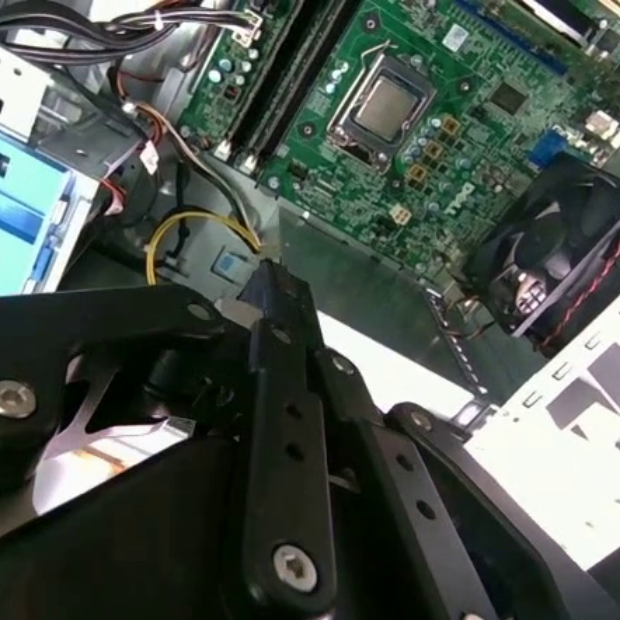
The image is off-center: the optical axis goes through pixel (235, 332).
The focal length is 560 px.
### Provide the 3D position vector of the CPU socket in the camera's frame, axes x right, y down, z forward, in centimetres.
(10.3, -15.6, 36.4)

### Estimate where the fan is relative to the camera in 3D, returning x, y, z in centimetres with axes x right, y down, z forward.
(17.5, -4.1, 29.7)

